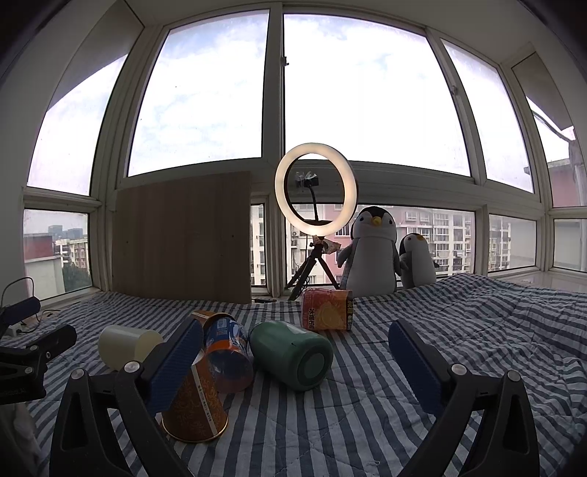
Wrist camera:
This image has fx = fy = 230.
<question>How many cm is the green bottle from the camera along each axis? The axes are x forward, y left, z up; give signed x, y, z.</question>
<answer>(23.6, -0.2, -11.3)</answer>
